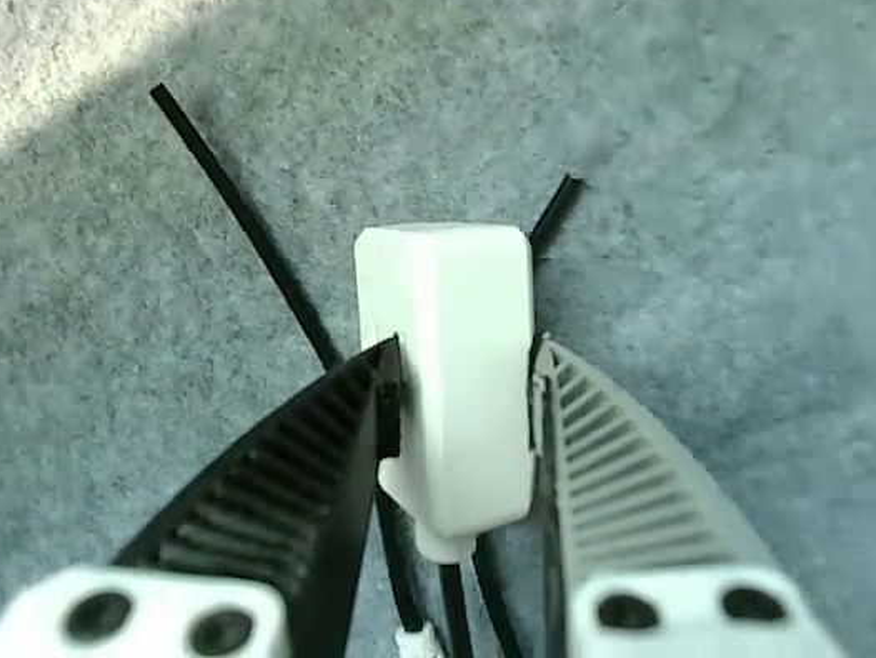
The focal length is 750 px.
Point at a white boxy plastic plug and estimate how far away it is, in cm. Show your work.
Pixel: (440, 299)
Edges: (441, 224), (455, 538)
Apparent span = √((455 - 441)² + (538 - 224)²) = 314 px
Actual span ≈ 5.2 cm
Depth = focal length · actual span / apparent span = 750 · 5.2 / 314 = 12.4 cm
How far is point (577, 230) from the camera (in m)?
0.137
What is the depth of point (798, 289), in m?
0.128
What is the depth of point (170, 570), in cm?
8.1
